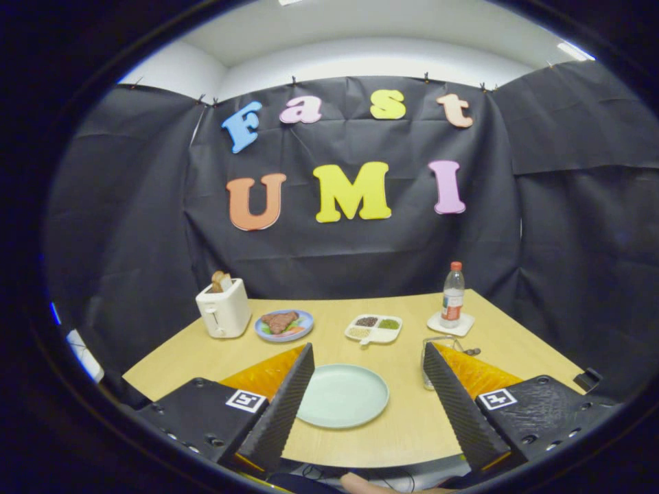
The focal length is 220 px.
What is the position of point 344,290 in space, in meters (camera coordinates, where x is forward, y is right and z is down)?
(1.033, 0.066, 0.237)

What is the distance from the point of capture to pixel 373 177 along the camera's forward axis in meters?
0.974

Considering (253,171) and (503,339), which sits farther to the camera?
(253,171)

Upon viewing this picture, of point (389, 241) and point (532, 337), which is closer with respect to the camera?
point (532, 337)

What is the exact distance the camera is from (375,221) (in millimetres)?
999

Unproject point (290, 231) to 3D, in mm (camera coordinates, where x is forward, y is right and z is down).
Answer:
(1029, -184, -83)

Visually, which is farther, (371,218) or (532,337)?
(371,218)

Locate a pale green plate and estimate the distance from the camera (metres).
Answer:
(342, 396), 0.345 metres

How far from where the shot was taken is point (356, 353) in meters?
0.510

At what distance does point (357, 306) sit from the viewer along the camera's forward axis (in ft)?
2.673

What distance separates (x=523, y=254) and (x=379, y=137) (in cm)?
100.7

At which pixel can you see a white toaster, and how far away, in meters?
(224, 311), 0.568 meters

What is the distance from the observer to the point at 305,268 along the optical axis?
3.413 feet

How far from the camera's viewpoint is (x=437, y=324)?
0.580 meters

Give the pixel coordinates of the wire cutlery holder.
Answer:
[445, 341]

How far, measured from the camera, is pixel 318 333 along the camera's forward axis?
0.630m

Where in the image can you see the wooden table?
(410, 426)

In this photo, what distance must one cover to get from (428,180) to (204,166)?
118.4 centimetres

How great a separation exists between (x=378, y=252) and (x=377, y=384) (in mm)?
724

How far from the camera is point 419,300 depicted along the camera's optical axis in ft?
2.677

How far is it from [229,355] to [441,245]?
102.0 centimetres

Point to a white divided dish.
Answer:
[374,327]

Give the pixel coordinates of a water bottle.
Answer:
(452, 295)
